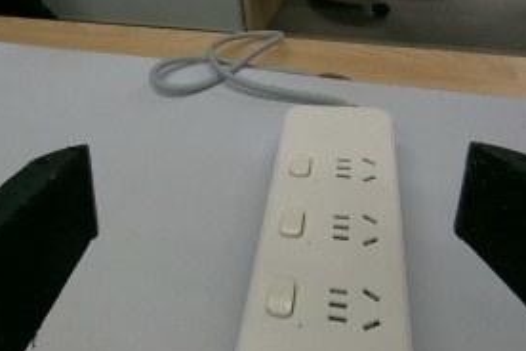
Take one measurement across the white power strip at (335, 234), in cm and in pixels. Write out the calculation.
Physical size ≈ 6.9 cm
Opposite edges: (262, 234), (401, 234)
Size in pixels = 401 − 262 = 139 px
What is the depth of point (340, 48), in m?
0.435
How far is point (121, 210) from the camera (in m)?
0.272
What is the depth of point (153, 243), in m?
0.250
